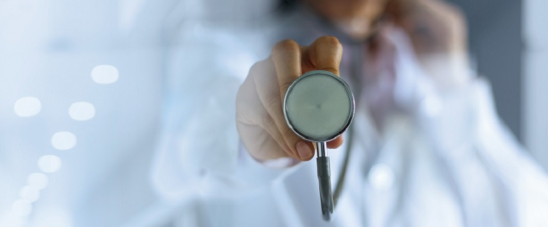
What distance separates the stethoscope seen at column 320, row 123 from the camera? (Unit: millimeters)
Depth: 382 mm.

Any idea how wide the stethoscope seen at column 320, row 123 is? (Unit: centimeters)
Roughly 3.9 cm.

